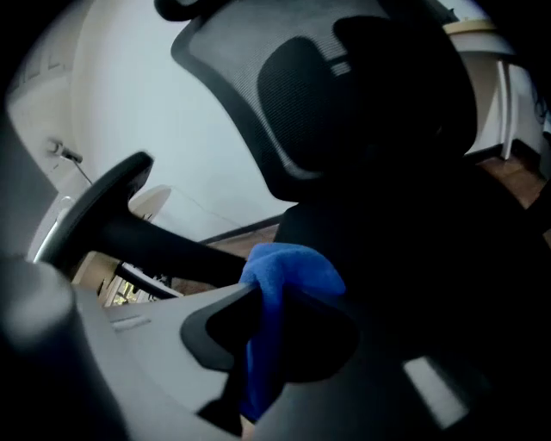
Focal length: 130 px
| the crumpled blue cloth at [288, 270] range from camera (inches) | 4.0 |
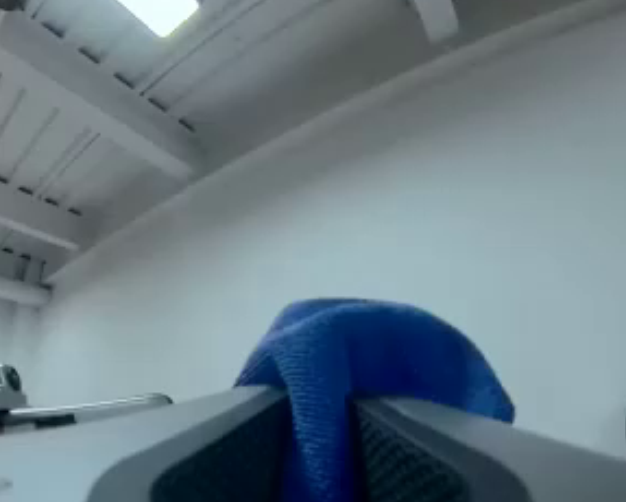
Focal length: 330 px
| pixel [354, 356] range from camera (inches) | 4.2 |
